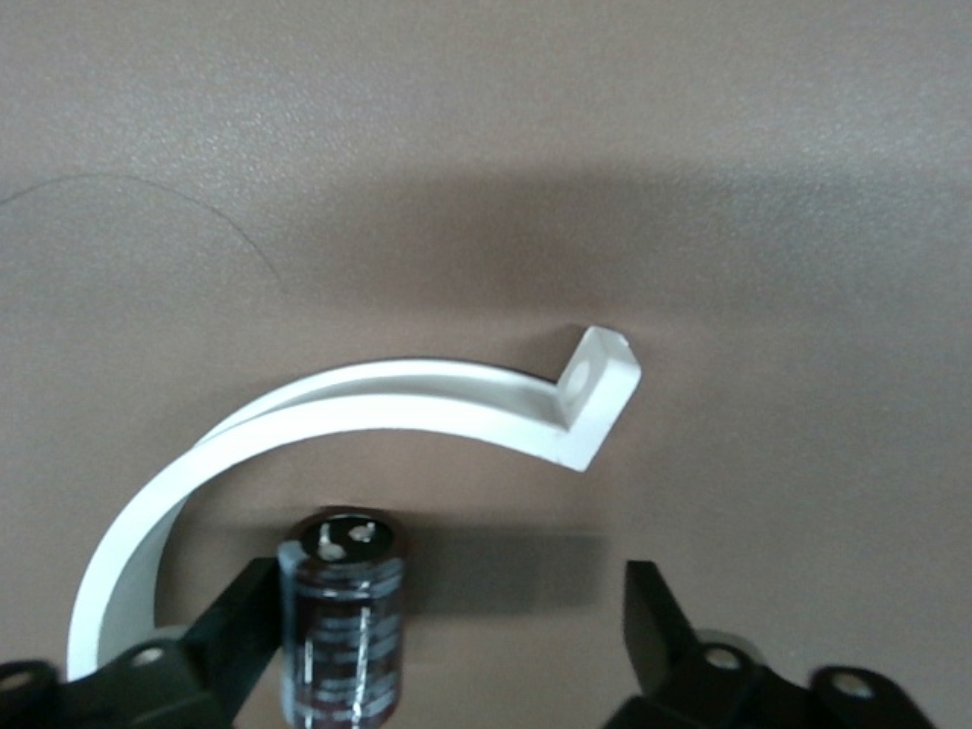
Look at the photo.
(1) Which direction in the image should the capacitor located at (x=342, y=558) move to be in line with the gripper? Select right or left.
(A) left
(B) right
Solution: B
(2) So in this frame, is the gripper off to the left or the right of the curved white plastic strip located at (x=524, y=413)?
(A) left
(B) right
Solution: A
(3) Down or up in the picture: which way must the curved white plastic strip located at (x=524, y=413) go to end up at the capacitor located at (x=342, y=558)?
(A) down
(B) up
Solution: A
